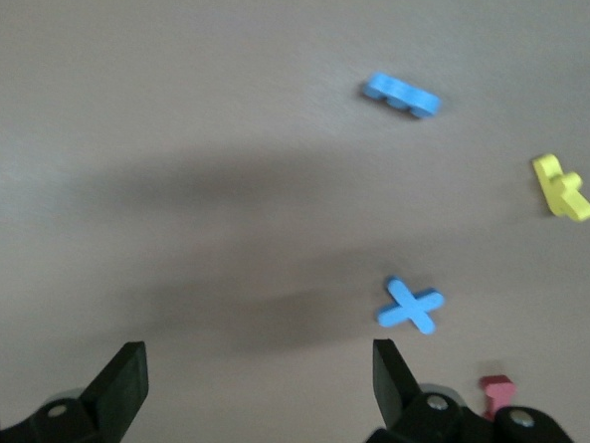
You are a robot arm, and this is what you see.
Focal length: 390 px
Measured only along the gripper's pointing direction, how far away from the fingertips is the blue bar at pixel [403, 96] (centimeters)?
3.2 centimeters
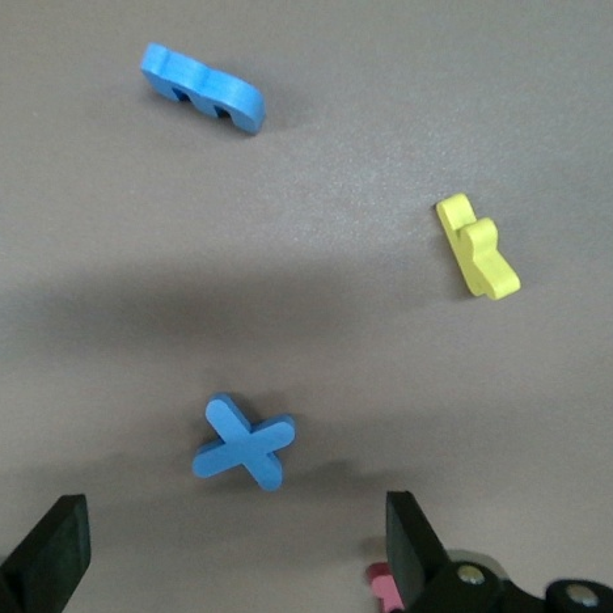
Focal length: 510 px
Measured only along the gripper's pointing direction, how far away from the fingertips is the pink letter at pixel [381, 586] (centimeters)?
1.1 centimeters
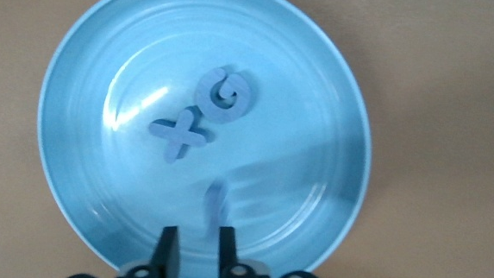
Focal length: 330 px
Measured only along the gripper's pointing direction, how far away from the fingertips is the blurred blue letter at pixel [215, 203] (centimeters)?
5.4 centimeters
